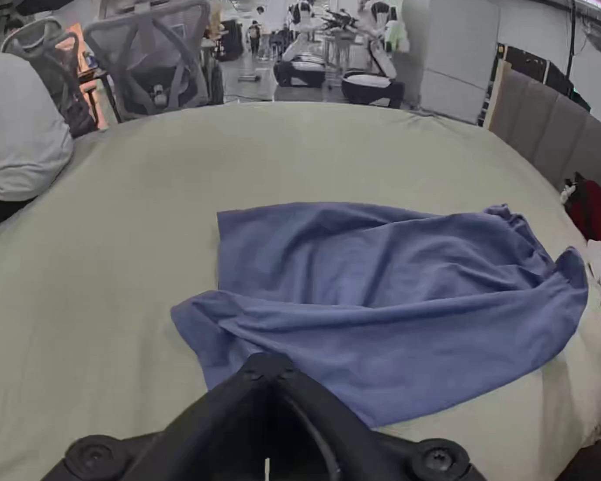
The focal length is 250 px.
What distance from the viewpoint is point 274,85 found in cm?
307.7

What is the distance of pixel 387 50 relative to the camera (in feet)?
7.202

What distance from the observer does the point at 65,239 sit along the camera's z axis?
0.315 m

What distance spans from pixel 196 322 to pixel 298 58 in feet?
12.911

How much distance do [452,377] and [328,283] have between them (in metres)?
0.181

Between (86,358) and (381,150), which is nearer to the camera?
(86,358)

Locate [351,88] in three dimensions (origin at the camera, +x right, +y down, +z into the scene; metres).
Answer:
(0.619, -1.696, 2.444)

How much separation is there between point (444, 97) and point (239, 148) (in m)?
3.167

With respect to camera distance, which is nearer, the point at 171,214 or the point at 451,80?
the point at 171,214

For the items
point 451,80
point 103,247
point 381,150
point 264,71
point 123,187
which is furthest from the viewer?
point 264,71

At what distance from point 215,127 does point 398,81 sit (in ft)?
8.811

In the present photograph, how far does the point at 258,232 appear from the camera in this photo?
1.049 feet

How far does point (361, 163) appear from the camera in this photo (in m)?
0.524

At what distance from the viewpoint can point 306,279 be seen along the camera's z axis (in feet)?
0.926

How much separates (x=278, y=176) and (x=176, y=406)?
0.405 meters

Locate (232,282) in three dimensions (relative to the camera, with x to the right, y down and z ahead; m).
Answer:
(-0.078, 0.049, 0.276)

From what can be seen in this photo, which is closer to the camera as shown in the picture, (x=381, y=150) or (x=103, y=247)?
(x=103, y=247)

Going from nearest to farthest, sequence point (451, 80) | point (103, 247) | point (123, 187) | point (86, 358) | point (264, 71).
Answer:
point (86, 358)
point (103, 247)
point (123, 187)
point (451, 80)
point (264, 71)

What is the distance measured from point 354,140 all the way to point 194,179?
0.410m

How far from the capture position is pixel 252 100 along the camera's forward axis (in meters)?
2.548

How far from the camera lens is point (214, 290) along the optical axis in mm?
281

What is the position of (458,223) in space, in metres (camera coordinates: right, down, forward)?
(0.262, -0.030, 0.363)

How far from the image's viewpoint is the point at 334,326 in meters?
0.243
